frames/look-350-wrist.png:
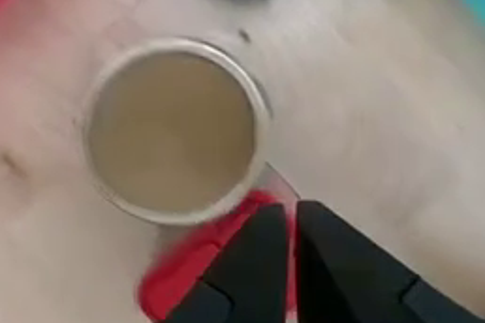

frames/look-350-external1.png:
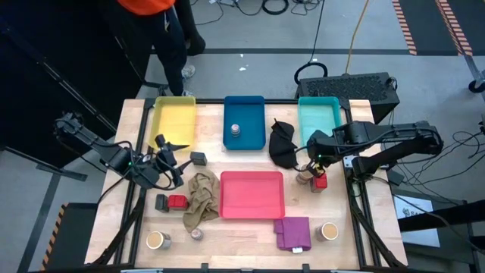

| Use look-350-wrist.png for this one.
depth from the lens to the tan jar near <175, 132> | 7.3 inches |
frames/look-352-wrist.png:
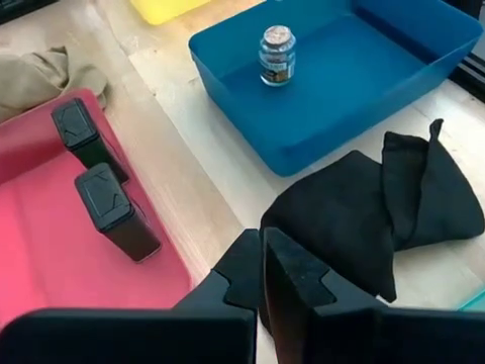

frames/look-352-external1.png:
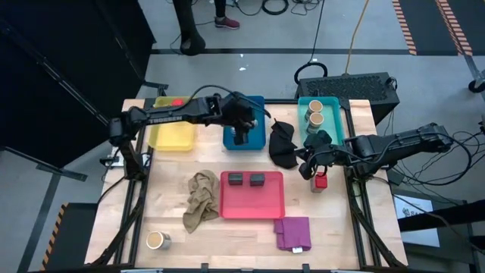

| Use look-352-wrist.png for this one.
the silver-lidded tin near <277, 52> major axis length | 2.6 inches |
